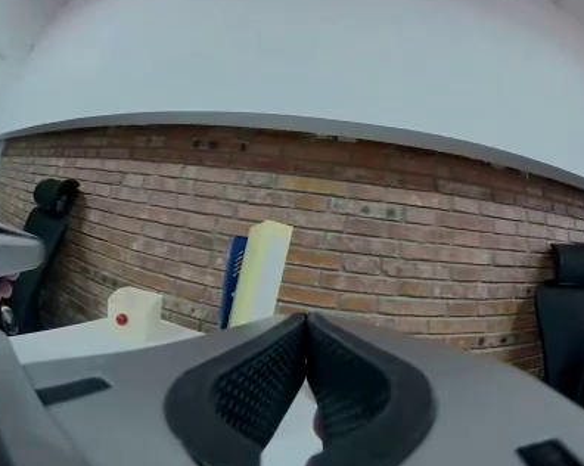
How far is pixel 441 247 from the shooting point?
64.5 centimetres

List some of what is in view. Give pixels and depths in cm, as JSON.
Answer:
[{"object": "folder", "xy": [266, 272], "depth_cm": 29.0}, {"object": "holder", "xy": [232, 275], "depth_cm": 45.8}]

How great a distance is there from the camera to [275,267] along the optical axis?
0.292 meters

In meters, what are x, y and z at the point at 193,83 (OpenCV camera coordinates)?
(-0.345, -0.501, 0.636)

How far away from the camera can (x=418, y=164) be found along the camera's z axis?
26.49 inches

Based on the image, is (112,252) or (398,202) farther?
(112,252)

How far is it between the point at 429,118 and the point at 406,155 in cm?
15.6

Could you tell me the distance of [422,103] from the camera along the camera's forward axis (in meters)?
0.550

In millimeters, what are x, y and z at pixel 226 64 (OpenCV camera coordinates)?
(-235, -570, 629)

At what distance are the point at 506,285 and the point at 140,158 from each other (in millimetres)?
1494

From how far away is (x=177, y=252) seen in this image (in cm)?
74.3

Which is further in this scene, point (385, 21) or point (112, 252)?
point (112, 252)

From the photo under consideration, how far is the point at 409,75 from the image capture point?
56.1 cm

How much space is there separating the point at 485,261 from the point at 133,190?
1344mm

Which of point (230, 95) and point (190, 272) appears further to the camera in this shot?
point (190, 272)

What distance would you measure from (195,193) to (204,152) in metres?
0.159

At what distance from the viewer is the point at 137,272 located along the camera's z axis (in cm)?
75.6

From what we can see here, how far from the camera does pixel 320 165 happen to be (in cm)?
71.3
